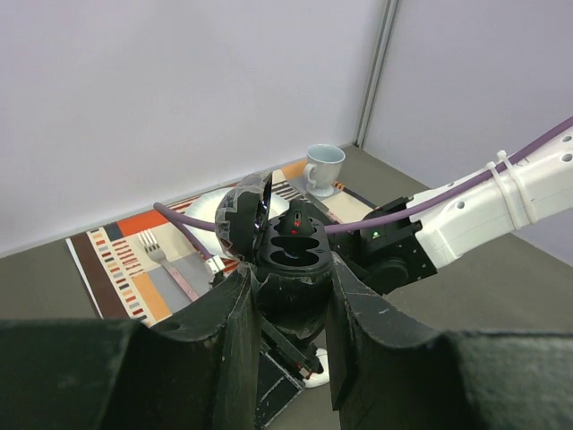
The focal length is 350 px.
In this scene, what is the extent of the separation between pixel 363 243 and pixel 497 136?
61.7 cm

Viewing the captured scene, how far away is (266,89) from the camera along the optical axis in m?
0.772

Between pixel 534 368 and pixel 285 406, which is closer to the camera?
pixel 534 368

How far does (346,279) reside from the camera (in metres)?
0.111

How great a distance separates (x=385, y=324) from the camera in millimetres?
75

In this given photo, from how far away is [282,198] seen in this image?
2.319 ft

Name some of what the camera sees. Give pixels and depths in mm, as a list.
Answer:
- fork (158, 254): 597 mm
- black charging case (294, 251): 118 mm

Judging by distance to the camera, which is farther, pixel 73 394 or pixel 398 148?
pixel 398 148

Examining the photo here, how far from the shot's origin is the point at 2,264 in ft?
1.809

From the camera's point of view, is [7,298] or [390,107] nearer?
[7,298]

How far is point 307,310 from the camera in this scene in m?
0.107

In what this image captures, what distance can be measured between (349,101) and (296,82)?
0.218m

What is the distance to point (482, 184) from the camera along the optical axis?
0.307m

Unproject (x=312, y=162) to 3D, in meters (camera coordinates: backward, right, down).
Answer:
(-0.740, 0.046, -0.112)

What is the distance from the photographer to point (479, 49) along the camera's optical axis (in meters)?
0.752

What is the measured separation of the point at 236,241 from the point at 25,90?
57.5 centimetres

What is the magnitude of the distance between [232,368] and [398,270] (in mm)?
276

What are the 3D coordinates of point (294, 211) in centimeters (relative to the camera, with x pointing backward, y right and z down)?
(-13.2, 0.1, -0.1)
